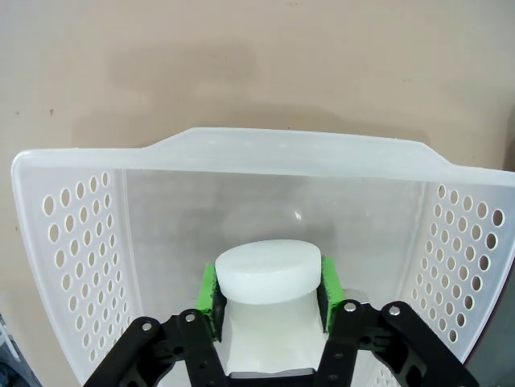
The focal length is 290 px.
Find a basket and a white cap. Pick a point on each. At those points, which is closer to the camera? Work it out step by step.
Basket: at (124, 226), depth: about 16.3 cm
White cap: at (265, 272), depth: about 12.3 cm
Comparison: 12.3 < 16.3
Closer: white cap
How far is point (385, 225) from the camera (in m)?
0.169
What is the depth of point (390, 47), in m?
0.140
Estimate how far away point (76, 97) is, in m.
0.144
